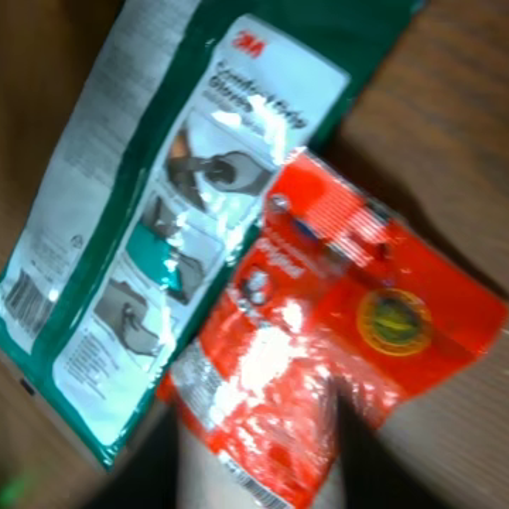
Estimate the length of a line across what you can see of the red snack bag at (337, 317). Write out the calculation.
Physical size ≈ 14.3 cm
Endpoints: (222, 461), (408, 230)
Size in pixels = √((408 − 222)² + (461 − 230)²) = 297 px
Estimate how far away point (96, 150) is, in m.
0.252
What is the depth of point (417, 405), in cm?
21.8
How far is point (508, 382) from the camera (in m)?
0.201
